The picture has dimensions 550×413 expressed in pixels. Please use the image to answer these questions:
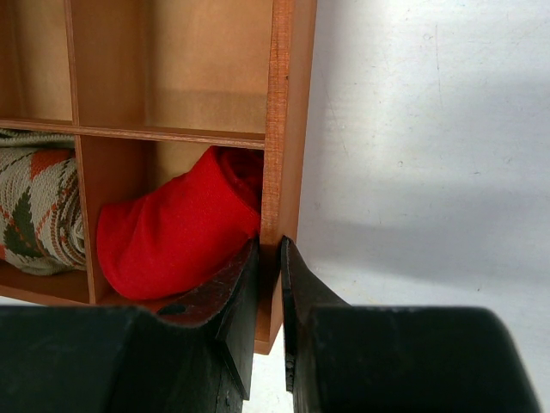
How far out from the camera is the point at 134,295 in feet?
0.497

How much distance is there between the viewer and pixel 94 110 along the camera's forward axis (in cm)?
14.6

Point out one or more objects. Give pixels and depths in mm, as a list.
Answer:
- patterned sock (39, 206): 152 mm
- red sock (180, 232): 139 mm

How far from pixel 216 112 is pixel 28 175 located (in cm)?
9.3

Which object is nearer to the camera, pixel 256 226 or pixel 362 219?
pixel 256 226

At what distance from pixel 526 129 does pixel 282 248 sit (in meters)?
0.118

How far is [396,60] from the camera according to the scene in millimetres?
151

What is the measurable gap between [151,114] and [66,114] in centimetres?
5.5

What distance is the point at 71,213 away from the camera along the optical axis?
0.498 feet

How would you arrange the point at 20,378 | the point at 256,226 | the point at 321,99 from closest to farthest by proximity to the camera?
the point at 20,378 < the point at 256,226 < the point at 321,99

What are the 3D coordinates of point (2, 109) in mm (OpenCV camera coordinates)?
(-154, -53, 184)

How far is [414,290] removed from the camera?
0.172m

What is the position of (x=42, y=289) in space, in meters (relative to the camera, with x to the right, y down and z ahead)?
(-0.122, 0.043, 0.170)

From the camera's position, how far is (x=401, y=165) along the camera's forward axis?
0.160 metres

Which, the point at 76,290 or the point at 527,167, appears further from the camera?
the point at 76,290

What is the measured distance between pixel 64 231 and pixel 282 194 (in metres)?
0.101

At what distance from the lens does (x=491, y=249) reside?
0.158 metres

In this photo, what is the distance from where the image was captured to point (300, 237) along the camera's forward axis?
0.181 metres
